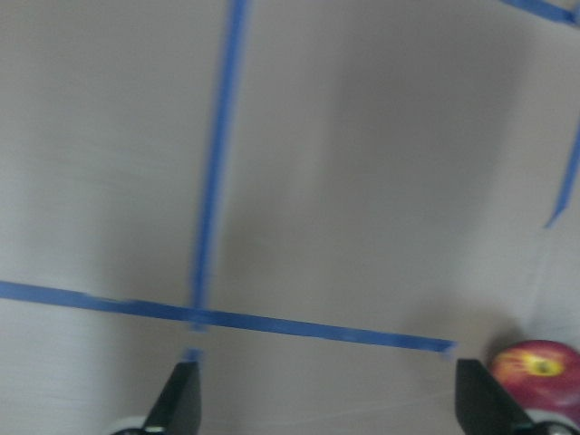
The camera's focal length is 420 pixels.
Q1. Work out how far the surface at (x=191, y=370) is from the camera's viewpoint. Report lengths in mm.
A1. 139

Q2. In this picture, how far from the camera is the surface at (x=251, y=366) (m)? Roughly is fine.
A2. 0.27

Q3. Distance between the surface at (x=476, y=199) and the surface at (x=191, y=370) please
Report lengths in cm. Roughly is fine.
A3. 22

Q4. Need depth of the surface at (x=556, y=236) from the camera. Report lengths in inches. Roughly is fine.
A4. 12

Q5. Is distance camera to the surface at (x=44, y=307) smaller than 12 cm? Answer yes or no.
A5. no

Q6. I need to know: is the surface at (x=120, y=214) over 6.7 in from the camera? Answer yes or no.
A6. yes

